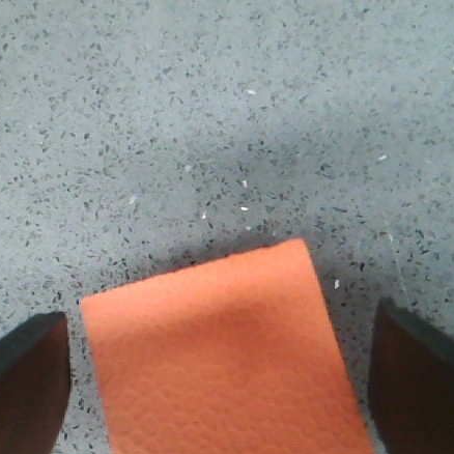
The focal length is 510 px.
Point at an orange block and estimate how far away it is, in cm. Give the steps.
Location: (227, 391)
Opposite edges: (107, 421), (342, 360)
Span in pixels = sqrt((342 - 107)**2 + (421 - 360)**2) = 243 px
Physical span ~ 5.8 cm
Distance from the camera = focal length * physical span / span in pixels = 510 * 5.8 / 243 = 12.2 cm
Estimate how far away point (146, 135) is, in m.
0.202
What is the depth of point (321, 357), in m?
0.123
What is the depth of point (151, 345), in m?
0.123
